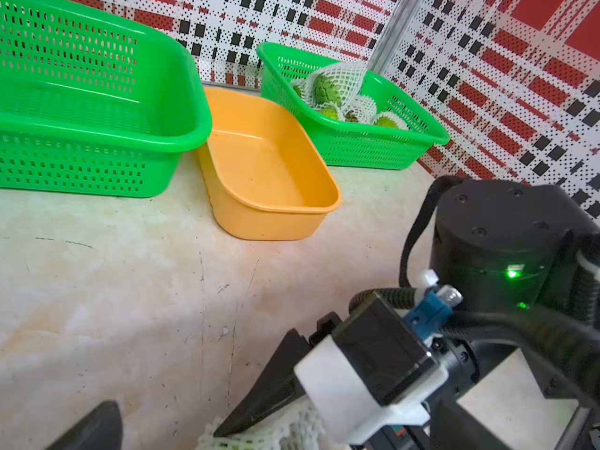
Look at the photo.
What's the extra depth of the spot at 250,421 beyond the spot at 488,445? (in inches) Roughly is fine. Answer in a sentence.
Taking the spot at 488,445 as the reference, the spot at 250,421 is farther away by 4 inches.

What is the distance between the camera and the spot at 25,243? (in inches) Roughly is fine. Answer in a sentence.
The distance from the camera to the spot at 25,243 comes out to 10 inches.

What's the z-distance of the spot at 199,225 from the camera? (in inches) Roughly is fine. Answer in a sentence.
The picture puts the spot at 199,225 at a depth of 14 inches.

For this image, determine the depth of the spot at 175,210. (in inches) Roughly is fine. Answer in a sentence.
Seen from the camera, the spot at 175,210 lies at a depth of 14 inches.

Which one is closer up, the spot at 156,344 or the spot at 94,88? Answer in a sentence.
For the spot at 156,344 versus the spot at 94,88, closer to the camera is the spot at 156,344.

